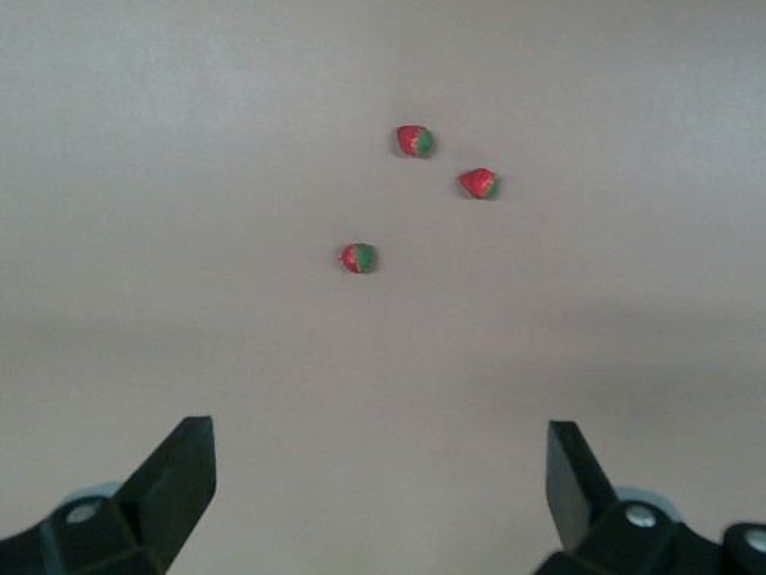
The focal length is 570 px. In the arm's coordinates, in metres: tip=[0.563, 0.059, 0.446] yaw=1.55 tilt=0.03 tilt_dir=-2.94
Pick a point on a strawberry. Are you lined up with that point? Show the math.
Strawberry: pixel (415, 140)
Spot straight below the gripper: (413, 247)
Error right in the picture ≈ 0.005 m
Error up in the picture ≈ 0.112 m
Picture right, in the arm's axes = (cos(yaw), sin(yaw)) = (cos(1.55), sin(1.55)) = (0.021, 1.000)
Picture up, in the arm's axes = (-sin(yaw), cos(yaw)) = (-1.000, 0.021)
Move = error right × picture right + error up × picture up = 0.005 × (0.021, 1.000) + 0.112 × (-1.000, 0.021) = (-0.112, 0.007) m
Goal = tip + move = (0.563, 0.059) + (-0.112, 0.007) = (0.451, 0.066) m
Distance to move = √((-0.112)² + 0.007²) = 0.112 m
Lined up (within 0.02 m)? 0.112 ≥ 0.02, so no
